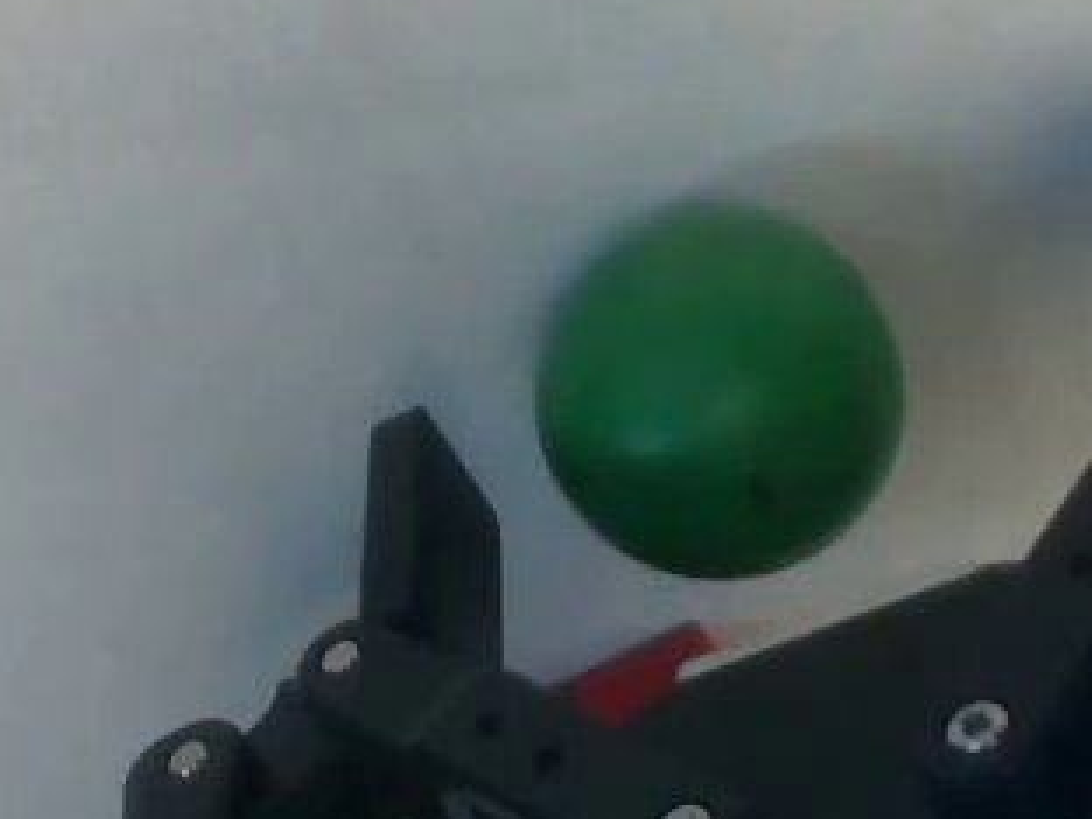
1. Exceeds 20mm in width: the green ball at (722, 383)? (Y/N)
Y.
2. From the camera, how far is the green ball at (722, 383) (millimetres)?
It's 232mm away.
